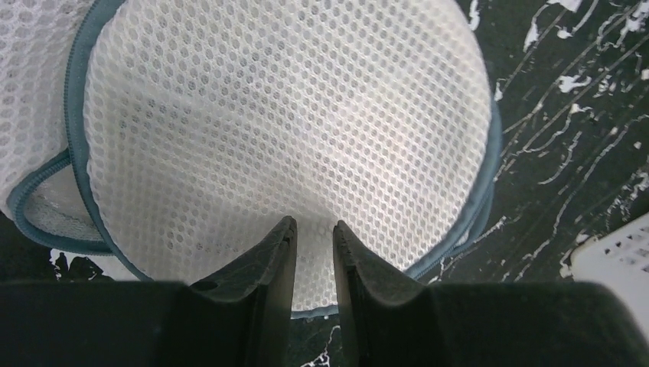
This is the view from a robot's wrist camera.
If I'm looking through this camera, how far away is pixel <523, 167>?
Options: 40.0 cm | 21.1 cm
21.1 cm
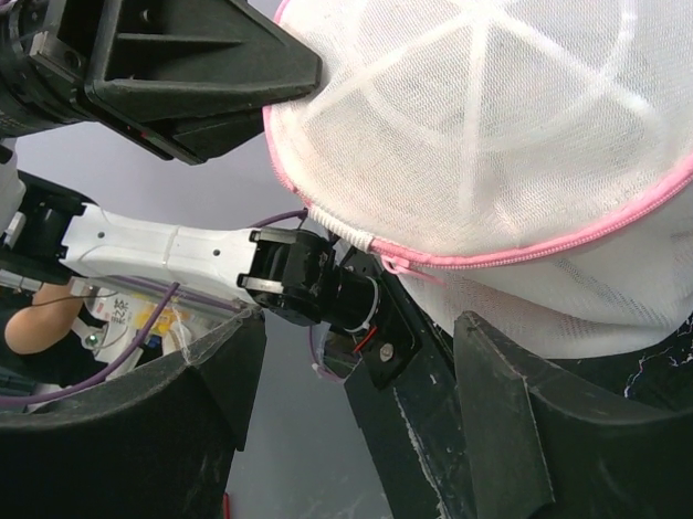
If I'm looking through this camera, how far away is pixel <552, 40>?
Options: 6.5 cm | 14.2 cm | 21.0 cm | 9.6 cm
14.2 cm
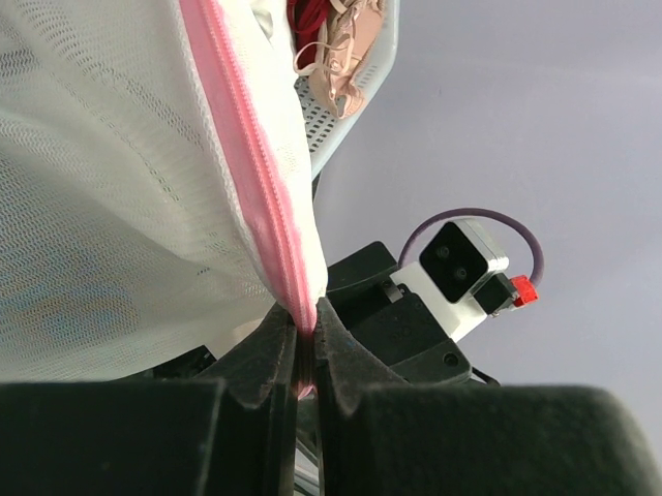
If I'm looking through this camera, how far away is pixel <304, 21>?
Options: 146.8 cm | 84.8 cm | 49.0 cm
49.0 cm
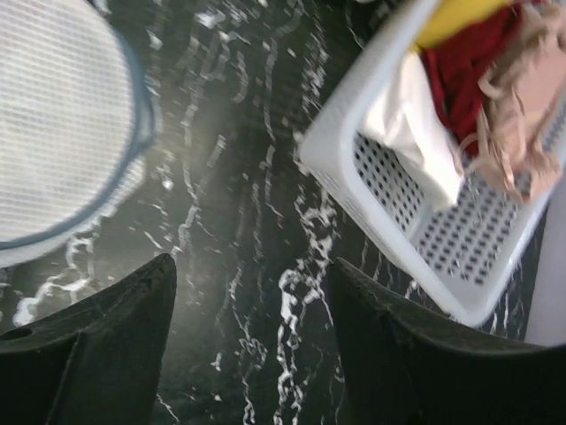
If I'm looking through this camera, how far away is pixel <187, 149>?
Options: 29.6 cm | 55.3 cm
29.6 cm
